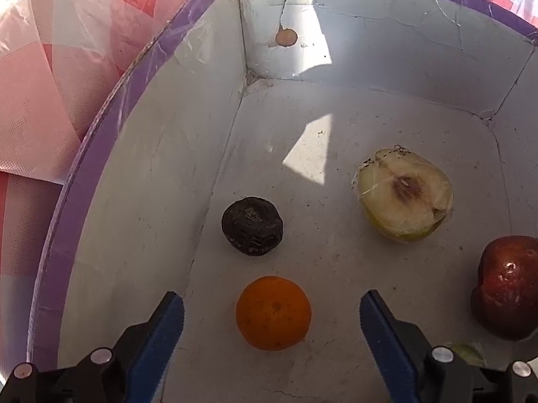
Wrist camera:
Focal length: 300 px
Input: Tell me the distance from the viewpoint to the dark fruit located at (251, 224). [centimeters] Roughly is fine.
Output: about 18 centimeters
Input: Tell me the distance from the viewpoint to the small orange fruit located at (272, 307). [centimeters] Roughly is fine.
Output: about 15 centimeters
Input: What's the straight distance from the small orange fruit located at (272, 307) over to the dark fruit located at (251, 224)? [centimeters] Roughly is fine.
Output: about 5 centimeters
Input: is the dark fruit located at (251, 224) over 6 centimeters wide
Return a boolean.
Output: false
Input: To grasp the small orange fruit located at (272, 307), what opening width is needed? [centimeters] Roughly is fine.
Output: about 4 centimeters
